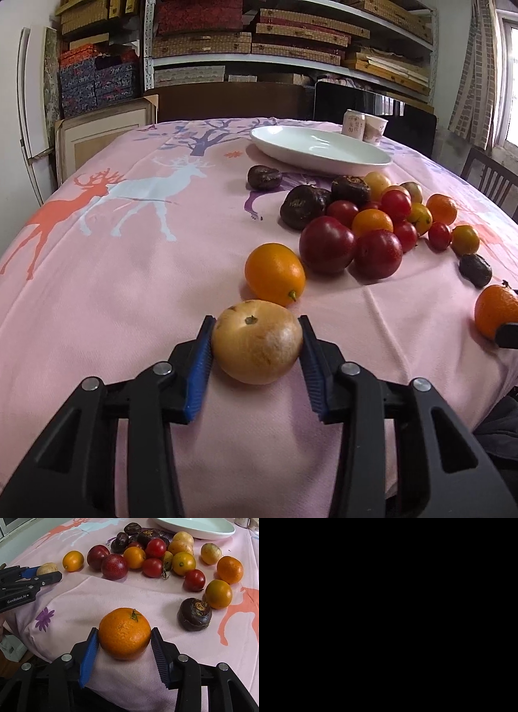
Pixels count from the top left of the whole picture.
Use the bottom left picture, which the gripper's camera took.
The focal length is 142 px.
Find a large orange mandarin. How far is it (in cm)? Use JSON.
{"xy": [125, 633], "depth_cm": 9.8}
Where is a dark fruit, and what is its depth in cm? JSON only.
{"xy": [194, 615], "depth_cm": 13.1}
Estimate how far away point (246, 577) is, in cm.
18.5
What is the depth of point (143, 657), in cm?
11.7
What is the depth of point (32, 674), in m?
0.055
